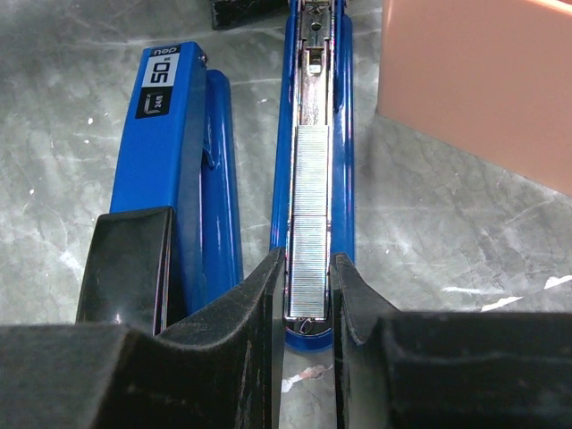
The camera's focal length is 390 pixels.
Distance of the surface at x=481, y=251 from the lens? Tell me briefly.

Looks like 15.5cm.

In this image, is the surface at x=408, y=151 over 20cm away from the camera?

No

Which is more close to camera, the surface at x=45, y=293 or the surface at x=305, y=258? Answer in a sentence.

The surface at x=305, y=258 is the nearer one.

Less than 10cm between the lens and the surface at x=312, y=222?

No

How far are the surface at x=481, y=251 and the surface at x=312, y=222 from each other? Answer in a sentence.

I'd say 7.5cm.

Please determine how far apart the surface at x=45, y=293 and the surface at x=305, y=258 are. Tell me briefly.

About 13.1cm.

